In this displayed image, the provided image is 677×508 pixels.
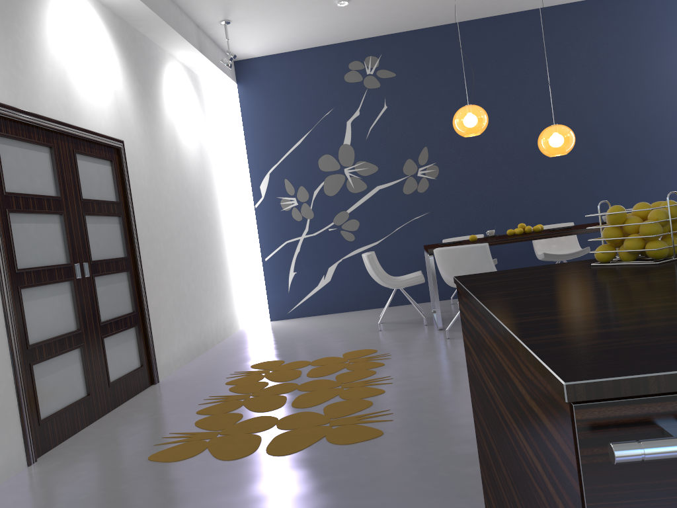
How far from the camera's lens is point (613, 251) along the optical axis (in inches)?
61.7

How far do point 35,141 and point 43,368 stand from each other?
142 centimetres

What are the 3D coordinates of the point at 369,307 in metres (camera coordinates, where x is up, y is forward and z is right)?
(-0.71, 7.74, 0.41)

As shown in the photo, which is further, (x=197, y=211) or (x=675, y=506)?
(x=197, y=211)

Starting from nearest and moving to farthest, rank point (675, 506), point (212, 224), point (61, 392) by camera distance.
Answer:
point (675, 506)
point (61, 392)
point (212, 224)

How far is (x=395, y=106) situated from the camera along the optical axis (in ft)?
24.9

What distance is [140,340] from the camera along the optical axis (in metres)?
4.79

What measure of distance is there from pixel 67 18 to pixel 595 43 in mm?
6039

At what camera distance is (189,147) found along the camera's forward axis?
6517mm

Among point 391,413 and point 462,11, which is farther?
point 462,11

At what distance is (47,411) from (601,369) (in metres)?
3.63

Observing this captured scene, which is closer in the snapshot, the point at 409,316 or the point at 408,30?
the point at 409,316

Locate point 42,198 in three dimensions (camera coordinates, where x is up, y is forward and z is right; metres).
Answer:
(0.36, 3.73, -1.88)

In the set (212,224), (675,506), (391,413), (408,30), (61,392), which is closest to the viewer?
(675,506)

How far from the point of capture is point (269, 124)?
7767mm

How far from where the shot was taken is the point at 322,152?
771 cm

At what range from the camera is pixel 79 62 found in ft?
14.3

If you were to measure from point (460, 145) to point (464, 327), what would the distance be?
609cm

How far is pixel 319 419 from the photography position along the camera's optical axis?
3.35 metres

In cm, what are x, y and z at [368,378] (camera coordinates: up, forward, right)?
(-88, 416, 21)

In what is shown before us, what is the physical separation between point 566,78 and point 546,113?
491 mm

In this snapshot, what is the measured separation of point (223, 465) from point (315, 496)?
0.66 meters

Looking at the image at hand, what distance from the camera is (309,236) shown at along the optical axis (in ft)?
25.5
